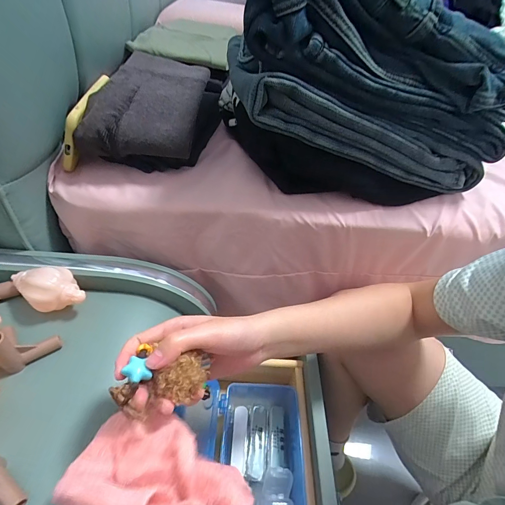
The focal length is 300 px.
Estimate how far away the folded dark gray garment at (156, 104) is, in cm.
43.1
